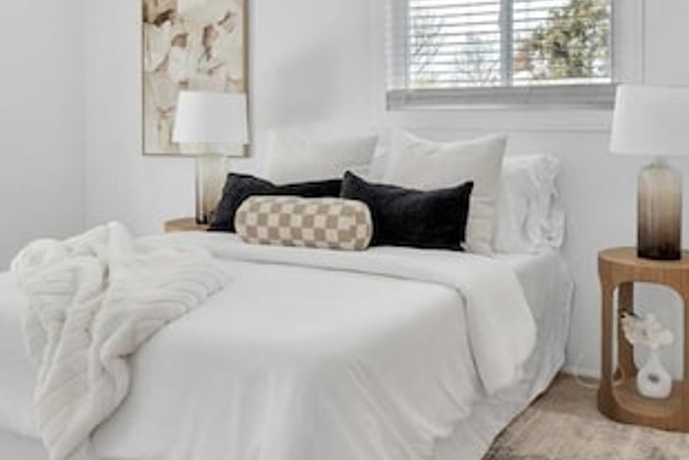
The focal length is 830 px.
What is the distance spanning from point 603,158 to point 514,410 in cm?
116

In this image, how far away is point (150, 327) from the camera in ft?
7.34

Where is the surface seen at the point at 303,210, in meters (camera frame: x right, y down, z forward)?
(-0.16, -0.09, 3.31)

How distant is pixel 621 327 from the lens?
348 centimetres

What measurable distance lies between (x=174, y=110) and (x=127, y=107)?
38 centimetres

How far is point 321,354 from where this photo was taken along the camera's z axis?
204 centimetres

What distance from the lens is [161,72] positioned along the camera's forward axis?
4848 millimetres

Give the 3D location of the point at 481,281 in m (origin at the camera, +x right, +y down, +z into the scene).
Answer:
(0.46, 0.17, 2.79)

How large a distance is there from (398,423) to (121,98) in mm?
3442

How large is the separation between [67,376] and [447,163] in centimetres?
179

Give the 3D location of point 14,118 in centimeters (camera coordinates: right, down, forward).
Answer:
(-187, -64, 480)

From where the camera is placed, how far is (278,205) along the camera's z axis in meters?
3.38

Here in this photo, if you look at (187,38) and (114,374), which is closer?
(114,374)

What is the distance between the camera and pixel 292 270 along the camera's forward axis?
2.98 m

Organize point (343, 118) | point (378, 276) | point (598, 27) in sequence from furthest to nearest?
point (343, 118)
point (598, 27)
point (378, 276)

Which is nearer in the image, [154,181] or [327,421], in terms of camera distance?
[327,421]

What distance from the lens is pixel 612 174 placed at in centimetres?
353

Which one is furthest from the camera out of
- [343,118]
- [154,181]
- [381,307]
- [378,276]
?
[154,181]

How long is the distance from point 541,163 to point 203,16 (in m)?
2.16

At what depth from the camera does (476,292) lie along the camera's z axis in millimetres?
2731

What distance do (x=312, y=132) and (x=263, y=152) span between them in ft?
1.10

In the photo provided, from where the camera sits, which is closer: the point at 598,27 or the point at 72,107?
the point at 598,27

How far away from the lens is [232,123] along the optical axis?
4.29m
